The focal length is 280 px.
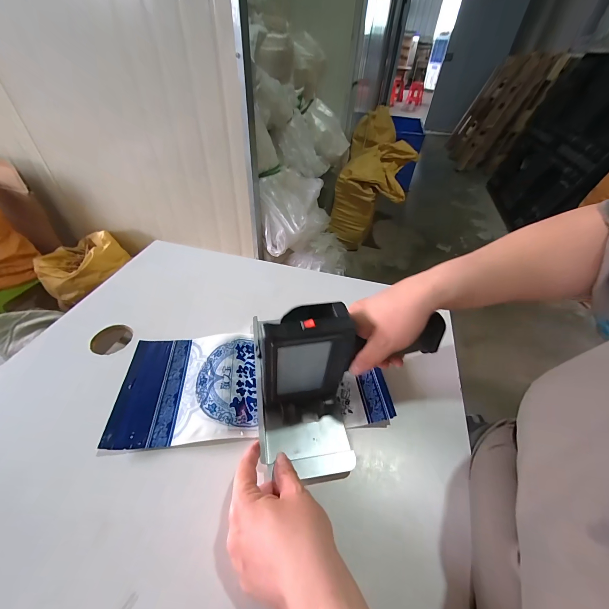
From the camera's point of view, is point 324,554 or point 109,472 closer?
point 324,554

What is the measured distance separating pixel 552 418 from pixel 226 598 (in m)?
0.291

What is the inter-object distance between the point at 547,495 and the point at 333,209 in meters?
1.639

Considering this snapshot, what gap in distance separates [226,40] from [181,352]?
33.96 inches

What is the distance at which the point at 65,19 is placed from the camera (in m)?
0.830

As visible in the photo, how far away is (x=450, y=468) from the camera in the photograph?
30.1 cm

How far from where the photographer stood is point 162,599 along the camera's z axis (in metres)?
0.225

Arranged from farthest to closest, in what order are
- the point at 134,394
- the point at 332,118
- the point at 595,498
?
1. the point at 332,118
2. the point at 134,394
3. the point at 595,498

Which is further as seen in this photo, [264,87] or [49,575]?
[264,87]

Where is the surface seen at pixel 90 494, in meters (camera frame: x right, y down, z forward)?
(-0.219, 0.195, 0.285)

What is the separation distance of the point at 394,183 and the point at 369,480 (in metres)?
1.606

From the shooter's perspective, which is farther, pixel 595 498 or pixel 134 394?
pixel 134 394

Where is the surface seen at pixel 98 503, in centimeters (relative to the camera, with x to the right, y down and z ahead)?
(-20.8, 20.1, 28.0)

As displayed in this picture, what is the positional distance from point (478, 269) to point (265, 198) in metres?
0.980

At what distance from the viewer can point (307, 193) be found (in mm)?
1173

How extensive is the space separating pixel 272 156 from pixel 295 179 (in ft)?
0.530

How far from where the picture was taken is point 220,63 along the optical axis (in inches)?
31.29

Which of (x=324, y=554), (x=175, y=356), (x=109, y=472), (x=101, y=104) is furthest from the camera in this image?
(x=101, y=104)

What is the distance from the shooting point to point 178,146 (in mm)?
1031

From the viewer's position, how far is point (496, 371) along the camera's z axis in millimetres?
1246

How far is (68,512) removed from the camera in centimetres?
27.3

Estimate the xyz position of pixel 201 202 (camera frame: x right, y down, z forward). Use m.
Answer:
(-0.422, -0.420, 1.143)

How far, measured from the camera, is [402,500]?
0.948ft
